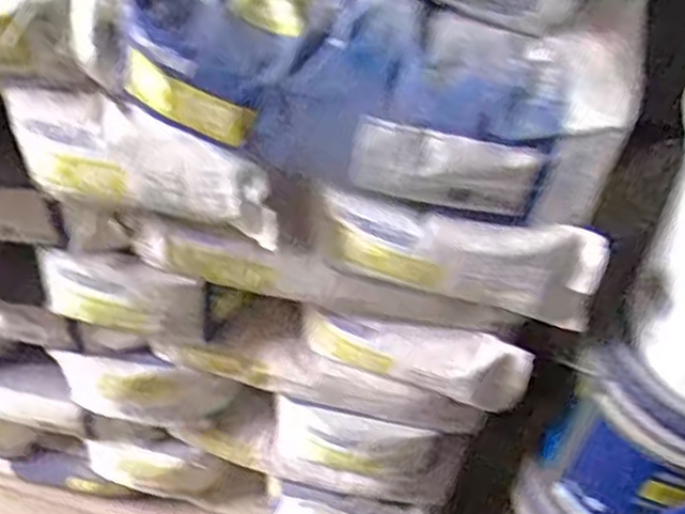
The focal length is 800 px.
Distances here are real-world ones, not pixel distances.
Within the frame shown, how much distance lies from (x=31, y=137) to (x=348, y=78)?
0.36 meters

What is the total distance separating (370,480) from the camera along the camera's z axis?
1.21 meters

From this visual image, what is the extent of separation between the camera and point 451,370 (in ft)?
3.19

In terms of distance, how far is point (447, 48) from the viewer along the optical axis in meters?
0.76

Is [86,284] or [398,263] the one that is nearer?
[398,263]

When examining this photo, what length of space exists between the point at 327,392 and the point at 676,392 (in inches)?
17.80

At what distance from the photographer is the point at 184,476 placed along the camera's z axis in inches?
51.71

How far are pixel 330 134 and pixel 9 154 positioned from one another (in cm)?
45.5

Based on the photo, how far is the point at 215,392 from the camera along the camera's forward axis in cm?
116.8

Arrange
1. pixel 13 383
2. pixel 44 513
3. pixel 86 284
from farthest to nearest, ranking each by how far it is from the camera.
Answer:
pixel 44 513, pixel 13 383, pixel 86 284

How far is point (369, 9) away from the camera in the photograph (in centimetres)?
77.4

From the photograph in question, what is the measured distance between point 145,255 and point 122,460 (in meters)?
0.52

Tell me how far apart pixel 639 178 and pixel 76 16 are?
0.54 metres

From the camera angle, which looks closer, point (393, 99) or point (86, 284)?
point (393, 99)

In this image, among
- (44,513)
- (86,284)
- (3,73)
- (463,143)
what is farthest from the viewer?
(44,513)

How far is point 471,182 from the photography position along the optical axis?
744 millimetres

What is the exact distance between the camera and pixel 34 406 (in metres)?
1.28

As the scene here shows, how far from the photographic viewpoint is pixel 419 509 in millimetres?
1268

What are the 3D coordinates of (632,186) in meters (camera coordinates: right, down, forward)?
(0.265, -0.064, 0.742)

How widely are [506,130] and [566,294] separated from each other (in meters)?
0.19

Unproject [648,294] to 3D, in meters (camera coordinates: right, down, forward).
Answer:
(0.319, 0.039, 0.835)

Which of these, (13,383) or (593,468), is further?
(13,383)

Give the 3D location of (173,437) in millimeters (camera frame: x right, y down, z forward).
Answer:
(-276, 295, 1293)
